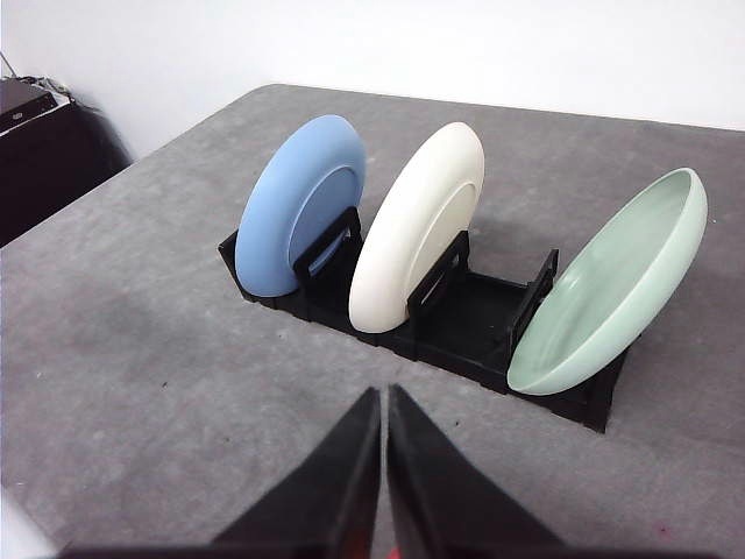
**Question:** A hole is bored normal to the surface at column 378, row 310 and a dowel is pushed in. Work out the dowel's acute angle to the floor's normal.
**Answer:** Approximately 83 degrees

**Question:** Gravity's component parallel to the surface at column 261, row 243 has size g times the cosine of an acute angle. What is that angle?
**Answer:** Approximately 4 degrees

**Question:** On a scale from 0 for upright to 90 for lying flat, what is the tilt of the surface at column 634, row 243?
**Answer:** Approximately 28 degrees

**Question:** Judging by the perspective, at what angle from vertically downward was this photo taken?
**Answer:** Approximately 49 degrees

